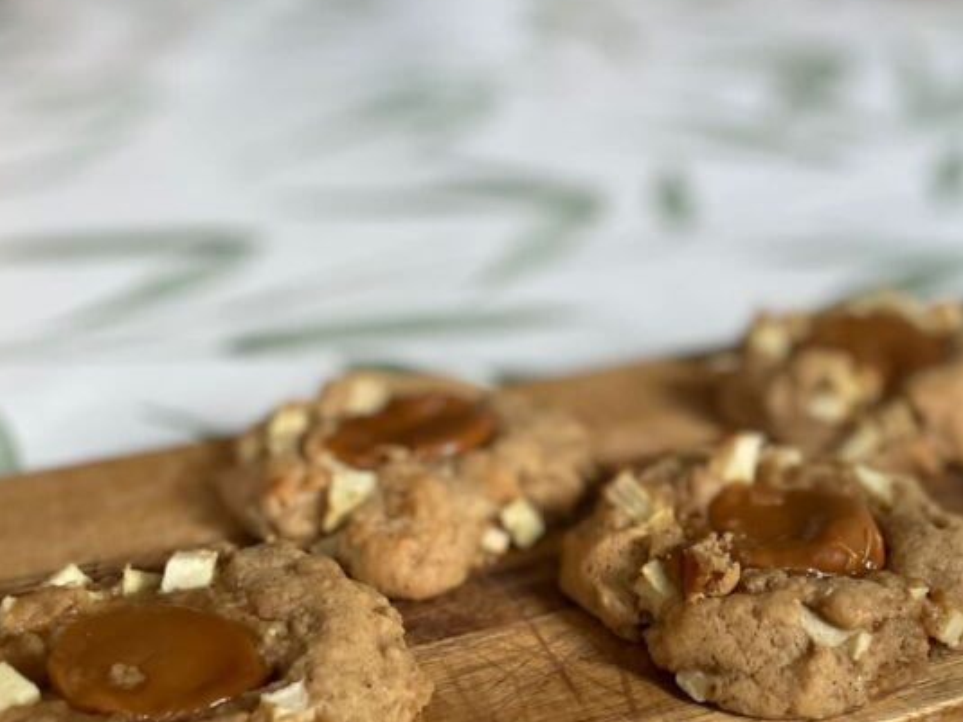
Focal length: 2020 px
(1) I need to know which of the spot at pixel column 382, row 317 and the caramel topping at pixel column 155, row 661 is farther from the camera.
Solution: The spot at pixel column 382, row 317.
(2) Quick check: how far is the caramel topping at pixel column 155, row 661 from the spot at pixel column 330, row 492? Use m. A rough figure will do.
Solution: 0.06 m.
(3) How far away from the viewer does the spot at pixel column 330, row 492 sit? Use m. A rough figure will do.
Solution: 0.37 m.
(4) What distance separates the spot at pixel column 114, row 505 from the camera? Use m. A rough figure will do.
Solution: 0.39 m.
(5) Length of the straight line joining the spot at pixel column 382, row 317 and the spot at pixel column 911, row 382? Use m. A rough figure will do.
Solution: 0.15 m.
